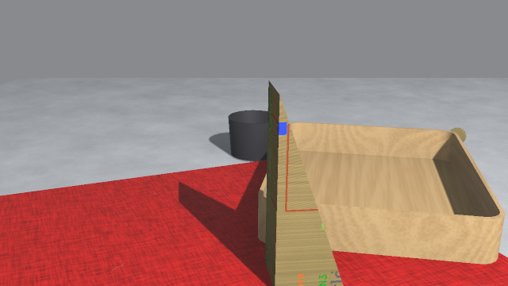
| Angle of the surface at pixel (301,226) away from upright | 0 degrees |
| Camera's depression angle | 18 degrees |
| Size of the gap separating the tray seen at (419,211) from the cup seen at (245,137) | 8 mm |
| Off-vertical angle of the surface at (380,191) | 90 degrees |
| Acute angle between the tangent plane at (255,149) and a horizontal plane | 86 degrees |
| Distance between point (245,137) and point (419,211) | 232 mm |
